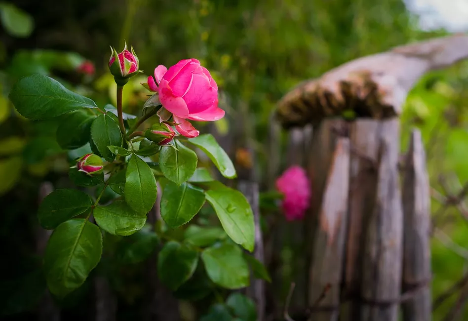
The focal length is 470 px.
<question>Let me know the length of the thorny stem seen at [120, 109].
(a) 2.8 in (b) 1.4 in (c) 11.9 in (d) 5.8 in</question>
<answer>b</answer>
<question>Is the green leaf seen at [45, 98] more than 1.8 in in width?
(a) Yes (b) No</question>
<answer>b</answer>
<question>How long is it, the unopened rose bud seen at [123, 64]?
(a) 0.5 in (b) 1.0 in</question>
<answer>b</answer>
